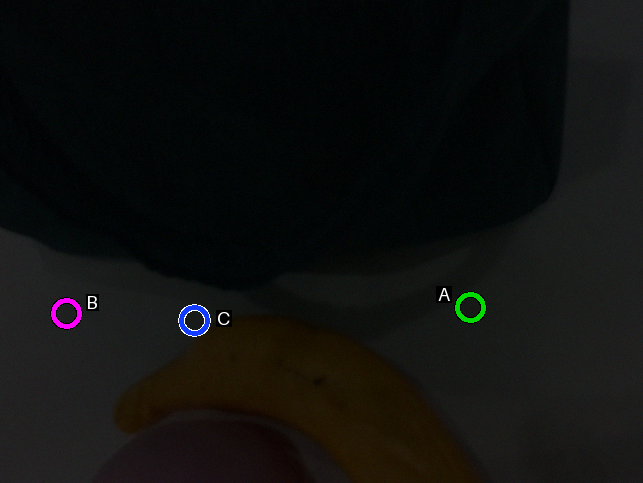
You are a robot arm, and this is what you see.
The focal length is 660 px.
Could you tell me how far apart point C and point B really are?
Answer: 5.3 centimeters
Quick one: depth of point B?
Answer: 26.7 centimeters
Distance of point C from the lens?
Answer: 25.8 centimeters
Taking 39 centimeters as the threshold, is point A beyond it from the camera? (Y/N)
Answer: N
